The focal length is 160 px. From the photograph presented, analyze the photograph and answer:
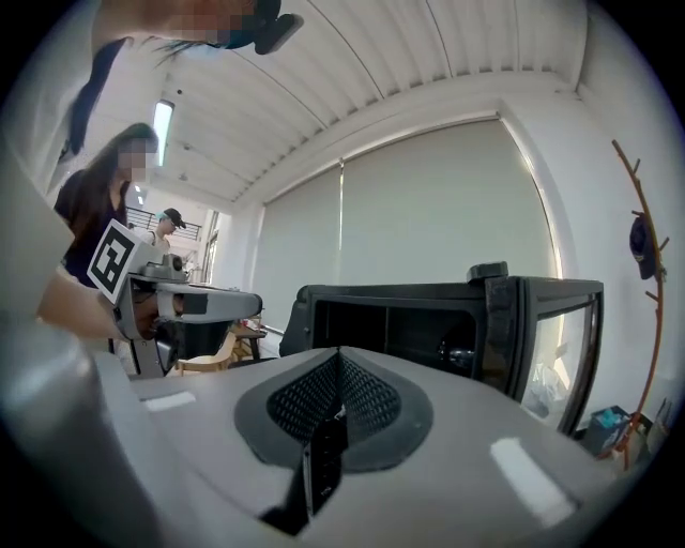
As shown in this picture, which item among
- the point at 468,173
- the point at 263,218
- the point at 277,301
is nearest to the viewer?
the point at 468,173

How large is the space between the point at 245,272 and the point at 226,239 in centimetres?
145.9

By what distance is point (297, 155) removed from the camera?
1.912 metres

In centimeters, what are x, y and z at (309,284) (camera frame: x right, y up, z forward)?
(-34.9, -15.4, 182.0)

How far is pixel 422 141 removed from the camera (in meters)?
1.240

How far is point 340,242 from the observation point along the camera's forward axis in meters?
1.644

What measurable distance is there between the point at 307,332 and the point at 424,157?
1695mm

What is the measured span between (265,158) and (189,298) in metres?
2.775

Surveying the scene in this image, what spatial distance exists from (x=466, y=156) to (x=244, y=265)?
10.559 feet

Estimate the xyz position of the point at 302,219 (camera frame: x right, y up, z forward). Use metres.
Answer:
(-0.501, 0.667, 2.046)

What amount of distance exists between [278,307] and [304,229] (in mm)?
1096

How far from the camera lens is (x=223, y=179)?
2325 millimetres

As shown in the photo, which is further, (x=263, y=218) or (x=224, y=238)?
(x=224, y=238)

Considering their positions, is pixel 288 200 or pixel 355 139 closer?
pixel 355 139

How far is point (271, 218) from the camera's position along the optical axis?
8.284 feet

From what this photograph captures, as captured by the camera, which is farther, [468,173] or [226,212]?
[226,212]

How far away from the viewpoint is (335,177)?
1820 millimetres

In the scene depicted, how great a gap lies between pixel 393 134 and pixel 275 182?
71.06 inches

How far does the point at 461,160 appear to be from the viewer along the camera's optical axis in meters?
1.027

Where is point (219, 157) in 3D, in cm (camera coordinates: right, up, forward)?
(-184.3, 172.8, 183.5)

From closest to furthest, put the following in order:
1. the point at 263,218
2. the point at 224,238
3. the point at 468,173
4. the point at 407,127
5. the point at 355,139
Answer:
1. the point at 468,173
2. the point at 407,127
3. the point at 355,139
4. the point at 263,218
5. the point at 224,238

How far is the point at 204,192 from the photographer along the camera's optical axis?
252.9 cm

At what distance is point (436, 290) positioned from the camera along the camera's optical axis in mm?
201
